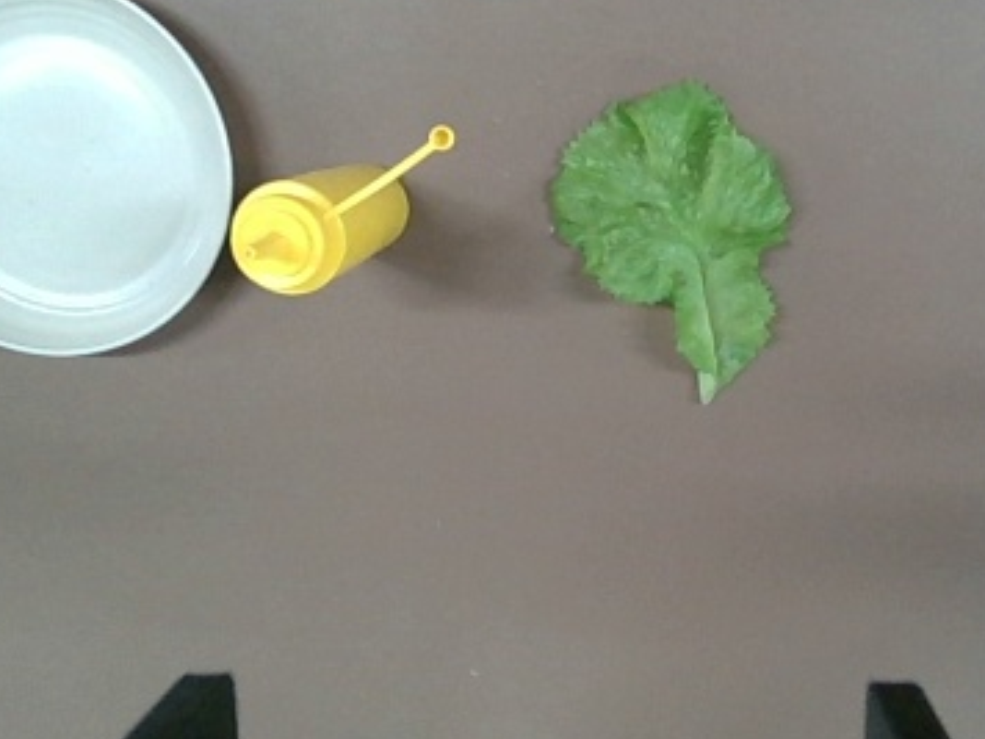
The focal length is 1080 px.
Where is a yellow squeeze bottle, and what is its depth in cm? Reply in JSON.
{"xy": [308, 228], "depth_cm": 42.9}
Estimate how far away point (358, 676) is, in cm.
63.6
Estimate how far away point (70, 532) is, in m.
0.615
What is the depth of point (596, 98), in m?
0.568
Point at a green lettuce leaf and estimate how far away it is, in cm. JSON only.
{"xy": [670, 203], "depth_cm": 56.6}
